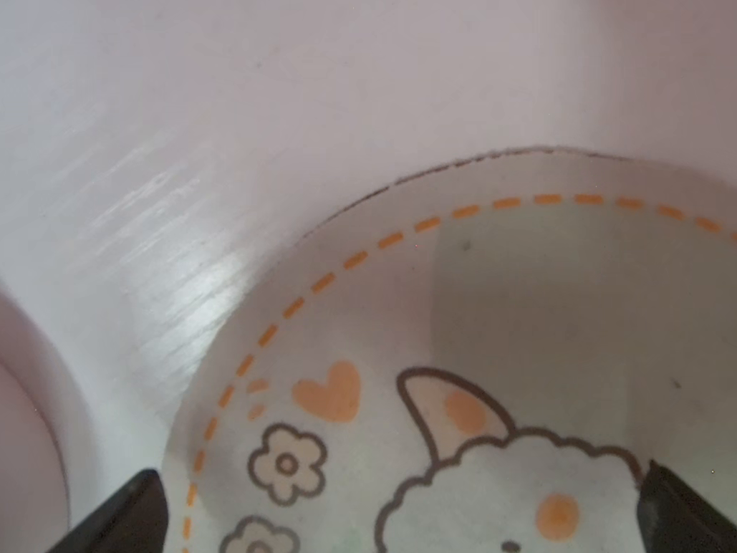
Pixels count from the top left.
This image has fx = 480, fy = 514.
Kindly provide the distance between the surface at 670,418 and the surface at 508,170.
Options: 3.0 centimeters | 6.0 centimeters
6.0 centimeters

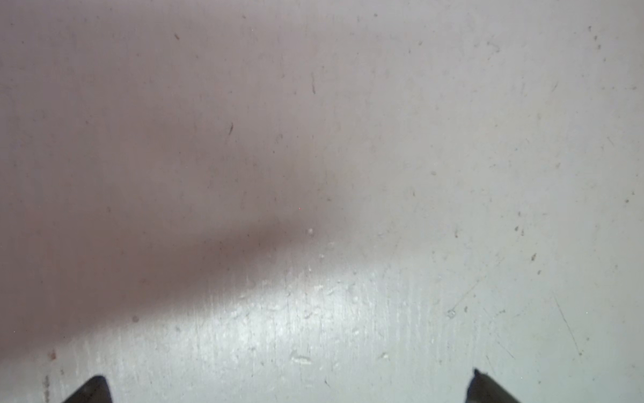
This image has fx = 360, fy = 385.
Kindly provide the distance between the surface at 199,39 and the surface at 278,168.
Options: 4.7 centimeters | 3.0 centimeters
4.7 centimeters

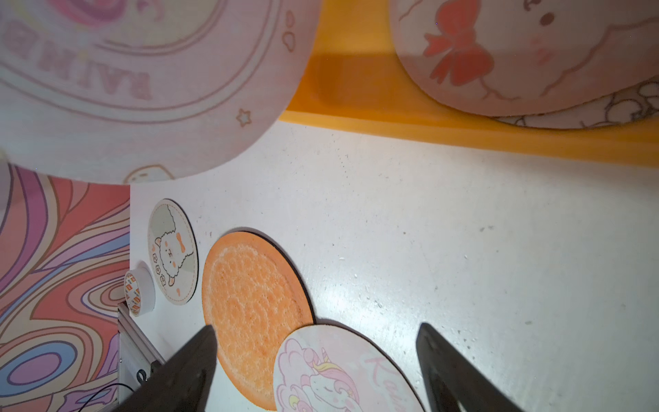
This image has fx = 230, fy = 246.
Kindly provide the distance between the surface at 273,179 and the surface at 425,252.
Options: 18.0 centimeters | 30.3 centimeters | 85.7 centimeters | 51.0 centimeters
18.0 centimeters

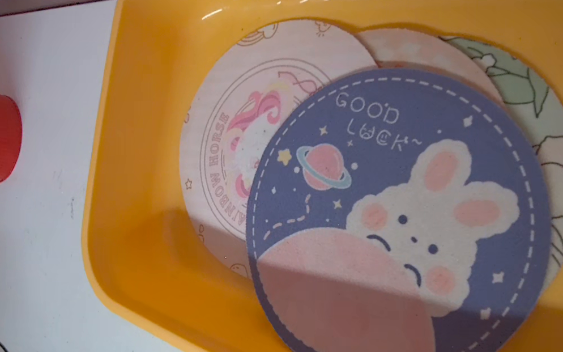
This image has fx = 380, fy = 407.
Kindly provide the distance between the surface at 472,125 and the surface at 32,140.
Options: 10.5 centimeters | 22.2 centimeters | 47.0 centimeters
47.0 centimeters

